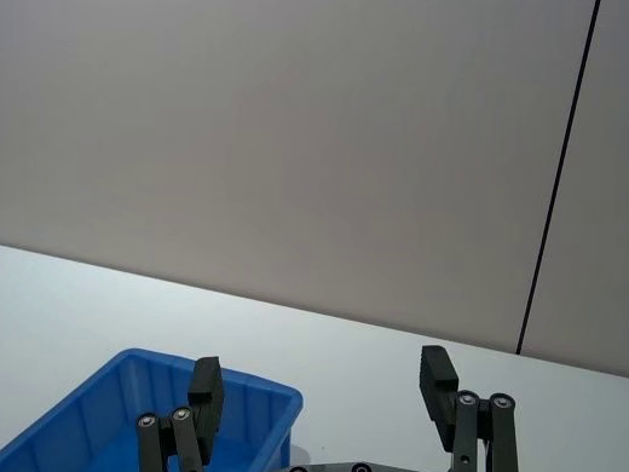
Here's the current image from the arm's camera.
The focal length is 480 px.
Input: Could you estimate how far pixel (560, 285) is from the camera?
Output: 53.2cm
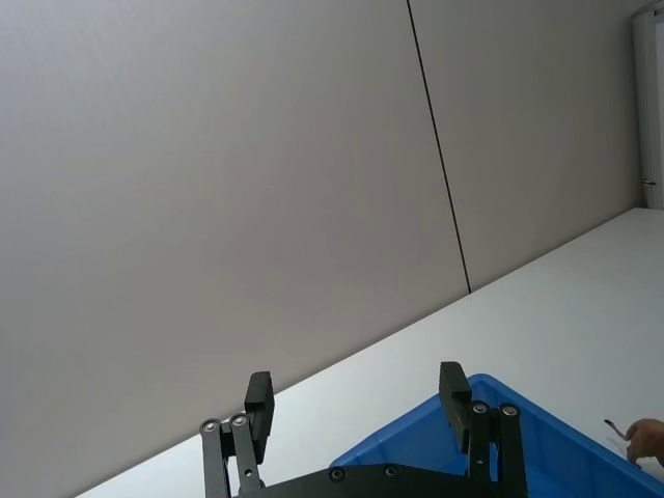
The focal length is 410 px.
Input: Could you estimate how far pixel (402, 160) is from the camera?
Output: 61.0cm
